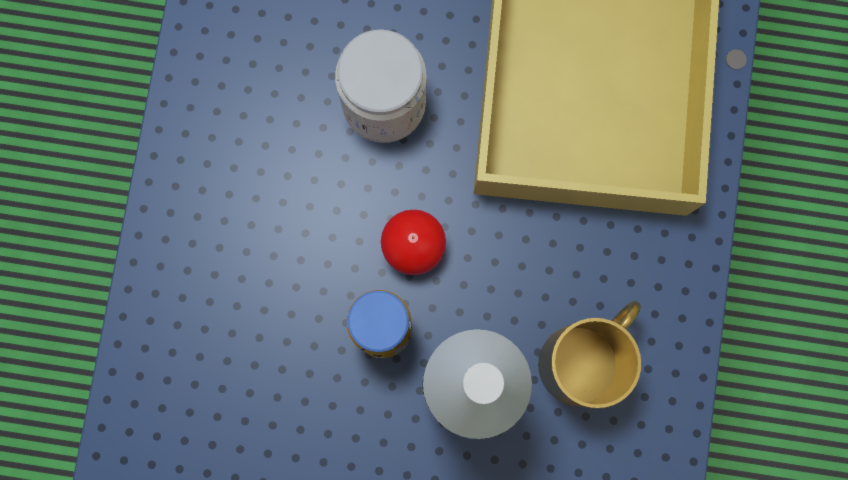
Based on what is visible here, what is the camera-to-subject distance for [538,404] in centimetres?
109.4

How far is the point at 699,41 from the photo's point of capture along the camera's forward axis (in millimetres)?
1110

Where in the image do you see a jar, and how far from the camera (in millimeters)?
[381, 85], 1016 millimeters

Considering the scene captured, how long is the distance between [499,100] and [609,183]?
14.6 centimetres

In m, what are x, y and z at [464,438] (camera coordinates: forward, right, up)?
(1.089, 0.041, -0.202)

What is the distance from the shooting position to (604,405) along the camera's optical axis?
982mm

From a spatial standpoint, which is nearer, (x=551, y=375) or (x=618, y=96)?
(x=551, y=375)

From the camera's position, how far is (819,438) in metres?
2.001

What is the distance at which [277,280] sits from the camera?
3.643 feet

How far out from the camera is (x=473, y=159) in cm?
112.9

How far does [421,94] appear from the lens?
1035 millimetres

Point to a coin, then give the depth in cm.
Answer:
[736,59], 114.4 cm

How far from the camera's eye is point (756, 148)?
207.7 cm

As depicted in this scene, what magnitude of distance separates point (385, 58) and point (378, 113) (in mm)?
53

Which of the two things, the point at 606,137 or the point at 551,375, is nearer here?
the point at 551,375

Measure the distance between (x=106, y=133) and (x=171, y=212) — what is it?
1033mm

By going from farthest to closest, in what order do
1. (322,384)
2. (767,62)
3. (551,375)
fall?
(767,62), (322,384), (551,375)

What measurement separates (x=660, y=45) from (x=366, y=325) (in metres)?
0.451

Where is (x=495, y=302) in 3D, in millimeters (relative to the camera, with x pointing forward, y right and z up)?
(1108, 74, -65)
